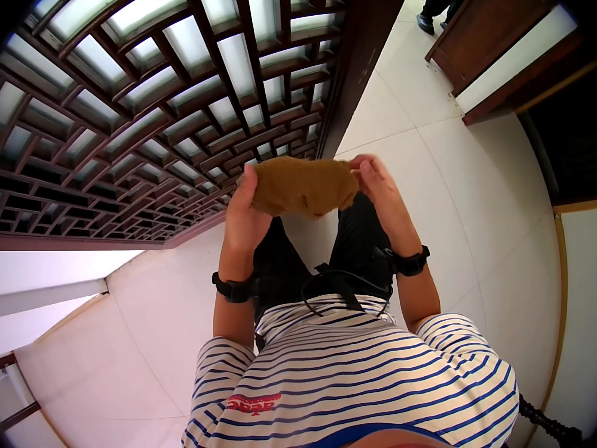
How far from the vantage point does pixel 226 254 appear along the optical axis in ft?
0.965

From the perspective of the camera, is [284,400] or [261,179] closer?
[284,400]

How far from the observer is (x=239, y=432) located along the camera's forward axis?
0.147 meters

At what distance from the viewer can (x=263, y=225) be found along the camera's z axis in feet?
1.038

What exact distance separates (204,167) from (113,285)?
2.967 ft

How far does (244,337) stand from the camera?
0.338 metres

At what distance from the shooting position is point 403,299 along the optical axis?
1.185 feet

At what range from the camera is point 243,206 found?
255 millimetres

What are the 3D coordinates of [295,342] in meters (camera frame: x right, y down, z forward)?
(-0.005, 0.177, 0.311)

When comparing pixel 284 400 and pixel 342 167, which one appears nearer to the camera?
pixel 284 400

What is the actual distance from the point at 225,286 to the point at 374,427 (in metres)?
0.264

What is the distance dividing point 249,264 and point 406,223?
0.229m

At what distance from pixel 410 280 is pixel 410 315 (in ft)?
0.238

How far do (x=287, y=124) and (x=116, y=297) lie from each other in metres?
1.070

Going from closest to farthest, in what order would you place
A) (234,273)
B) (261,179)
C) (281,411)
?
(281,411) → (261,179) → (234,273)

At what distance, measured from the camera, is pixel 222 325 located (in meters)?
0.325

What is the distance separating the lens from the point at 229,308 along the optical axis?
0.322m

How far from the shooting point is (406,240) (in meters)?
0.301

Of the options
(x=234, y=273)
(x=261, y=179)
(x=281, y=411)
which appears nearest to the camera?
(x=281, y=411)

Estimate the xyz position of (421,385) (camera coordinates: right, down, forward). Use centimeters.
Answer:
(12.6, 16.1, 16.5)

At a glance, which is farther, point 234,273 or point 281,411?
point 234,273

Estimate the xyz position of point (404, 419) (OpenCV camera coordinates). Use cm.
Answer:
(9.3, 16.6, 12.7)

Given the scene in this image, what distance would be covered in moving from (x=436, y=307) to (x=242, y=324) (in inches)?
13.19
